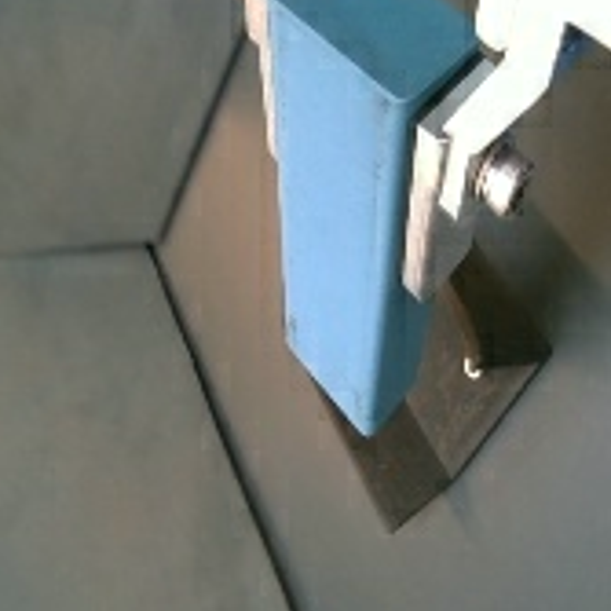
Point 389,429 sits 13 in from the camera.
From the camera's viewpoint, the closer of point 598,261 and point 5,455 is point 598,261.
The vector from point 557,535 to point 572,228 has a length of 4 in.
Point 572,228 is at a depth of 11 in.
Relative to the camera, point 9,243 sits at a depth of 22 in.
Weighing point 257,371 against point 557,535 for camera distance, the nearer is point 557,535.
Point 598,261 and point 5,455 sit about 18 in from each other.
